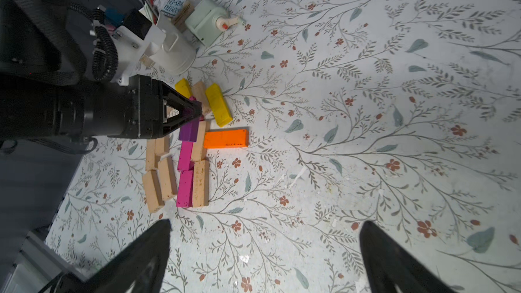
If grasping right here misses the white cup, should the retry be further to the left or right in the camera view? left
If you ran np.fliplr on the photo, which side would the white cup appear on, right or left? right
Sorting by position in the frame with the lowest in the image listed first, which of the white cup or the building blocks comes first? the building blocks
